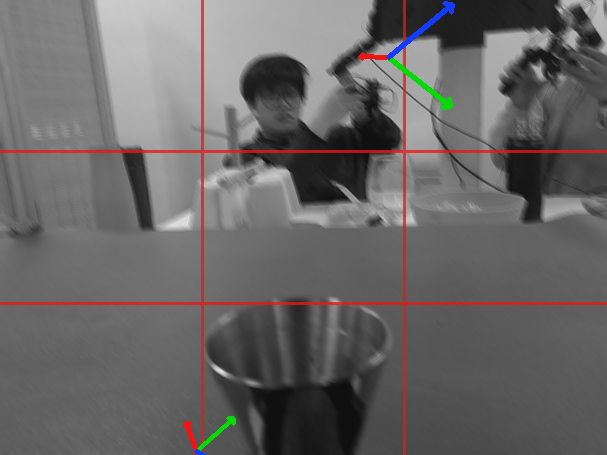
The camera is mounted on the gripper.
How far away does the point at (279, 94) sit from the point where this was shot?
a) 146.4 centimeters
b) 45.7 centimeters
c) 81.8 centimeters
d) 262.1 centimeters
a)
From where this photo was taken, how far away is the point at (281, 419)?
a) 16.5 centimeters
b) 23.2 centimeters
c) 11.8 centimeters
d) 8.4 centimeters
a)
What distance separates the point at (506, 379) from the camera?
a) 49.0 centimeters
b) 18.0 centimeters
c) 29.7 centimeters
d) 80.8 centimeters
c)
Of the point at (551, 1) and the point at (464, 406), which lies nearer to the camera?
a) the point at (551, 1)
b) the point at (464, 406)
b)
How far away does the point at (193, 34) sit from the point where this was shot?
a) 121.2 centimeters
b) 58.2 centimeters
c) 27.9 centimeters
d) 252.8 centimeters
d)
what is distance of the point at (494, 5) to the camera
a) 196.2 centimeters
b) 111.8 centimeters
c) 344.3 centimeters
b)
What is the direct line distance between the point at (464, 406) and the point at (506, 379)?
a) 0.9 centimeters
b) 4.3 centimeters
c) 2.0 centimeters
b)
